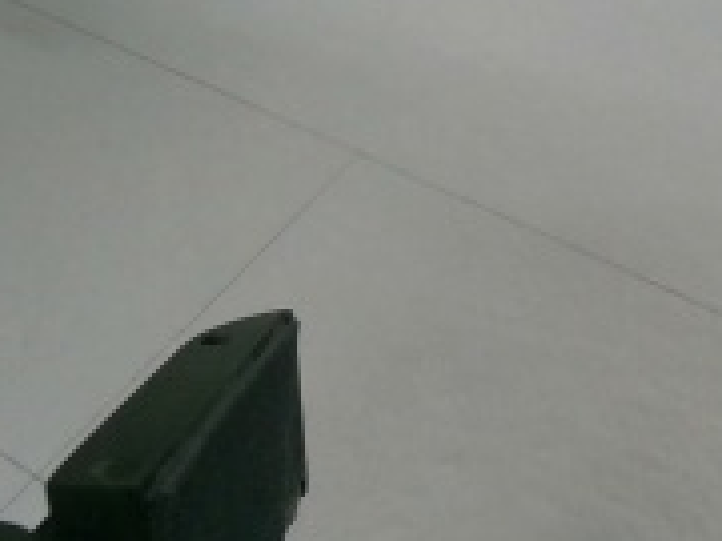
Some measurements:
As far as I can tell, the point at (338, 122) is 0.213 metres from the camera.
The point at (242, 334) has a depth from the camera of 0.100 metres.
Relative to the camera, the point at (258, 478) sits at a depth of 0.090 metres.
The point at (539, 34) has a depth from the camera of 0.225 metres.
The camera sees the point at (318, 154) at a depth of 0.207 metres.
In this image, the depth of the point at (491, 306) is roughly 0.170 metres.
From the viewpoint of this photo, the point at (367, 318) is 0.173 metres away.
